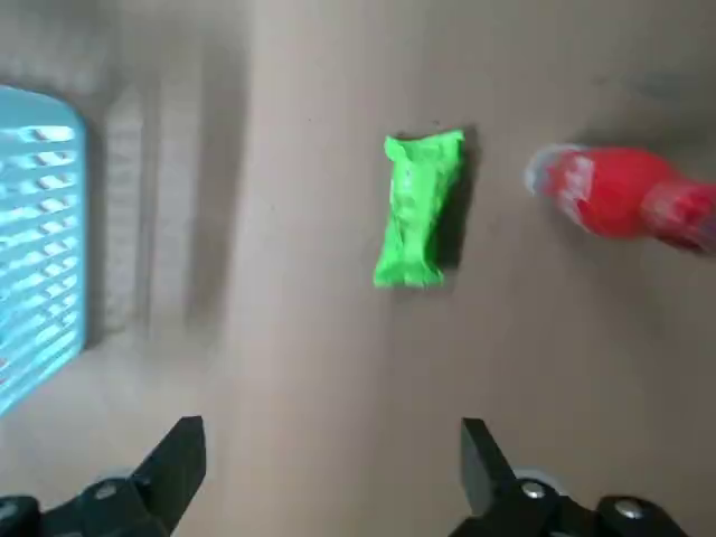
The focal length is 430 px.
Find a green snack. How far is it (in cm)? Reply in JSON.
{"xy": [418, 209], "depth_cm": 32.4}
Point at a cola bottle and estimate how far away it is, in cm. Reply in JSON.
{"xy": [627, 207], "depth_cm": 22.1}
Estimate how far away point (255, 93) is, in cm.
33.1
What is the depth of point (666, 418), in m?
0.38
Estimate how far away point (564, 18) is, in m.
0.29
